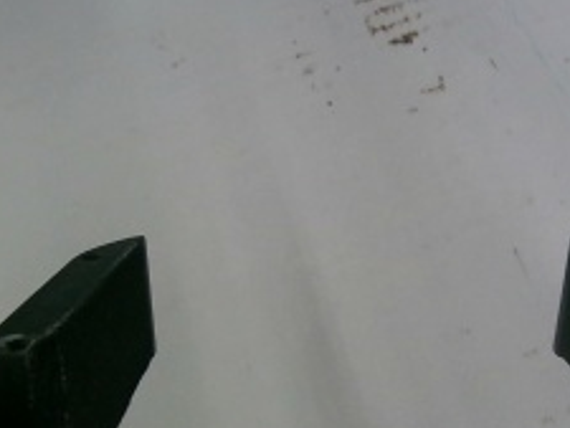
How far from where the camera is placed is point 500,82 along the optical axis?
27.5 centimetres

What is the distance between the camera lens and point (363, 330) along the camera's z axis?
230 mm

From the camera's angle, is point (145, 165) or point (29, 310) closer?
point (29, 310)

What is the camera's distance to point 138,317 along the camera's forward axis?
9.5 centimetres

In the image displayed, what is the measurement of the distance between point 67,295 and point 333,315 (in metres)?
0.166

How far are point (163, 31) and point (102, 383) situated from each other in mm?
250

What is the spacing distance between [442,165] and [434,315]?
7.2cm

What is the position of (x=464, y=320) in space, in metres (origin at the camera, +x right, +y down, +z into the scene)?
(0.077, 0.045, 0.230)

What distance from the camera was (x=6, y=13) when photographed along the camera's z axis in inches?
12.07

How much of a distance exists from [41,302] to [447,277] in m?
0.192

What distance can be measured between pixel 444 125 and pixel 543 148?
0.048 metres

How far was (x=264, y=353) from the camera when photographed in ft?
0.751

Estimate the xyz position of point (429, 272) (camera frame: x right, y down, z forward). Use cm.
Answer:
(6.4, 2.6, 23.9)

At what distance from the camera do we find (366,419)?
0.216 m

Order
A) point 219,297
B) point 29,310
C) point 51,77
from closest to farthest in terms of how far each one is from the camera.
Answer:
1. point 29,310
2. point 219,297
3. point 51,77

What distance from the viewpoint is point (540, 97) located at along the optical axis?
0.270 metres

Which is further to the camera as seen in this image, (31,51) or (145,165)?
(31,51)

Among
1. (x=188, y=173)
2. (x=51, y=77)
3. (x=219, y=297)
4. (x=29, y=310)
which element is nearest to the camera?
(x=29, y=310)

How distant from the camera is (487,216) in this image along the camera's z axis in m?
0.247

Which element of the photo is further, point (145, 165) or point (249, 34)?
point (249, 34)

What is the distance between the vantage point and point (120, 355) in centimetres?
8.7

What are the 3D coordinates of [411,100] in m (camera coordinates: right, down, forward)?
(0.063, -0.056, 0.273)
